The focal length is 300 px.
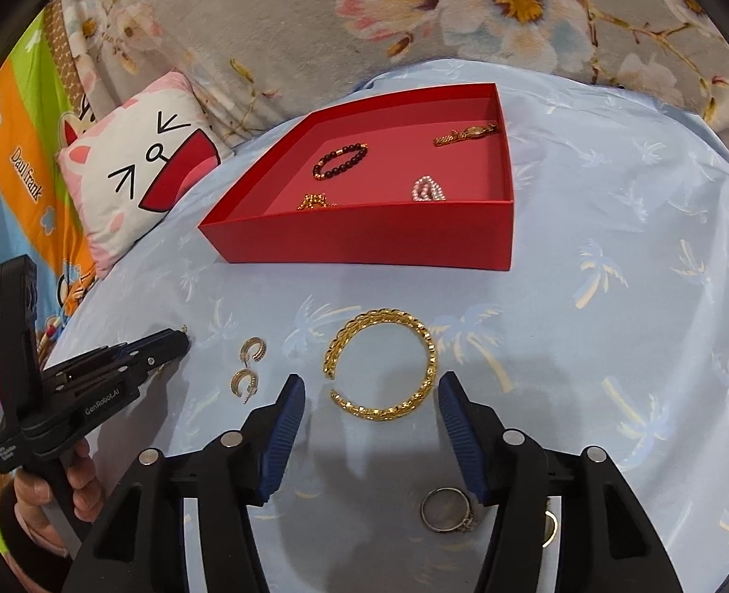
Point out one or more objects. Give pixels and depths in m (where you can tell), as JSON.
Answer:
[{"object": "silver ring", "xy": [443, 509]}, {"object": "cat-face cushion", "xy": [144, 172], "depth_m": 0.403}, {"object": "gold open bangle", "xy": [381, 362]}, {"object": "red box", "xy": [370, 238], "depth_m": 0.174}, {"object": "dark bead bracelet", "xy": [339, 161]}, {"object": "gold ring", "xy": [552, 527]}]

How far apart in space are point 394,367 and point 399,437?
0.035 metres

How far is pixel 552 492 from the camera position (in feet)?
0.187

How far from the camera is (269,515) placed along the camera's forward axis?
0.107 m

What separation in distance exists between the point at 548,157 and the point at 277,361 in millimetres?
287

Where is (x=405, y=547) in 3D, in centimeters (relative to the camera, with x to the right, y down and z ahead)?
(1.5, 9.9, 8.5)

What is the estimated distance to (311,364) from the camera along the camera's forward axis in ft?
0.519

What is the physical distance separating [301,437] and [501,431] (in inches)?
3.73

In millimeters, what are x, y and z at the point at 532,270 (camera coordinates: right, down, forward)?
(98, -16, 154)

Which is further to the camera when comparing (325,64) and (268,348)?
(325,64)

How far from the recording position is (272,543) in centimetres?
9.7

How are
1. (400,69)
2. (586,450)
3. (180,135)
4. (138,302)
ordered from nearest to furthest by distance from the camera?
(586,450) < (138,302) < (400,69) < (180,135)

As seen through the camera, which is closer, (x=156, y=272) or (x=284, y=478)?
(x=284, y=478)

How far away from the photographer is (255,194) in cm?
28.3

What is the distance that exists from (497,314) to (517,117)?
0.870ft

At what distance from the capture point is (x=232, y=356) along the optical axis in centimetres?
18.0

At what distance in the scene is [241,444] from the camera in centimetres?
7.2

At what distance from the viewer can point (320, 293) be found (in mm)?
194
